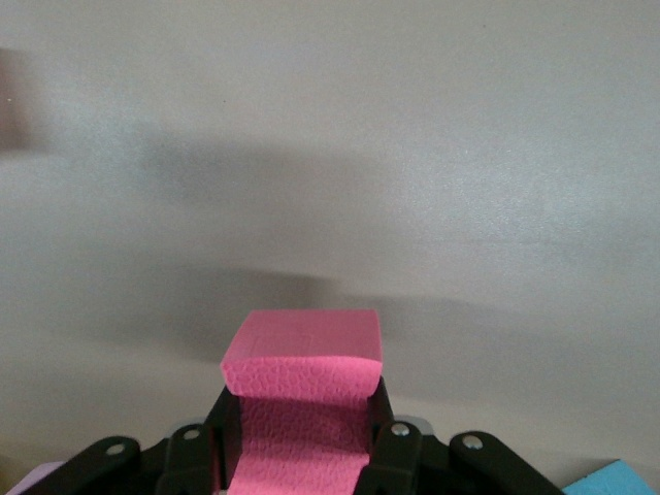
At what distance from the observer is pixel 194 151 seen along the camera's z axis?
0.248 metres

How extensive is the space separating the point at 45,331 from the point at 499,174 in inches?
12.50

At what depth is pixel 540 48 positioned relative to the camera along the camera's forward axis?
226mm

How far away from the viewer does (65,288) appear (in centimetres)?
26.8

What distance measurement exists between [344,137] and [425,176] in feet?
0.177

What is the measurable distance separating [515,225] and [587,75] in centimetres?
9.3

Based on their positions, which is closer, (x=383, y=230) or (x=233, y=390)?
(x=233, y=390)

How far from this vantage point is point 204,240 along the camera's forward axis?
0.256m

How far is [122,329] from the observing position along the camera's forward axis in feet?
0.885

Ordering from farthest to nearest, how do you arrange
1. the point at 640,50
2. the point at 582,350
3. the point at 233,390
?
1. the point at 582,350
2. the point at 640,50
3. the point at 233,390

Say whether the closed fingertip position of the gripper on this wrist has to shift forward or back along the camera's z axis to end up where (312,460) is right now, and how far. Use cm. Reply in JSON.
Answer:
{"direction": "back", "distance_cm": 2.2}

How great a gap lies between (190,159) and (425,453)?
0.212m

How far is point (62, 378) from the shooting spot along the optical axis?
27.9cm

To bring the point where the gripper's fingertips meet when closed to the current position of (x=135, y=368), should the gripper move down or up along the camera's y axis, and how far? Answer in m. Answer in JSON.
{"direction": "down", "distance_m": 0.023}

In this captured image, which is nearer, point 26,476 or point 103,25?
point 103,25

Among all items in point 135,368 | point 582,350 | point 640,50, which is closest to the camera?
point 640,50

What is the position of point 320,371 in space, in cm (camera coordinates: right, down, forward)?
(-0.4, 4.2, 13.5)

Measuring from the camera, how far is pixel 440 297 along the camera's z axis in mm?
253

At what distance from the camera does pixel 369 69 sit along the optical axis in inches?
9.20

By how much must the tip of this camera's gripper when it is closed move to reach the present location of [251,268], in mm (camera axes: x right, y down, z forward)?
(-41, -47, 94)

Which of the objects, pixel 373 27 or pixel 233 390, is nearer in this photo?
pixel 233 390

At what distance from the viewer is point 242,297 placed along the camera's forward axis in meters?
0.261

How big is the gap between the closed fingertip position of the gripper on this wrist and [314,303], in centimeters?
9.8

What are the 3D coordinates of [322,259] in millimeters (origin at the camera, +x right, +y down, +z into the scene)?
(-6, 6, 253)

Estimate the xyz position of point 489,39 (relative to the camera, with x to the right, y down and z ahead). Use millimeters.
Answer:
(90, -120, 227)

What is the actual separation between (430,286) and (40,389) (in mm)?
282

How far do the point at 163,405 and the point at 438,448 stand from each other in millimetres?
226
